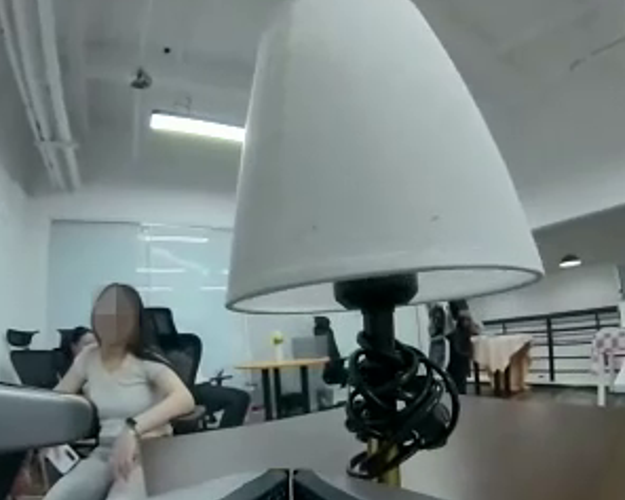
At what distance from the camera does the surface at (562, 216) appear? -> 11.0 feet.
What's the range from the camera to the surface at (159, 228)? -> 10.5 feet.
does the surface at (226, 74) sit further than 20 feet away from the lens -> No.
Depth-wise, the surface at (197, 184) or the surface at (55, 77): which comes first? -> The surface at (55, 77).
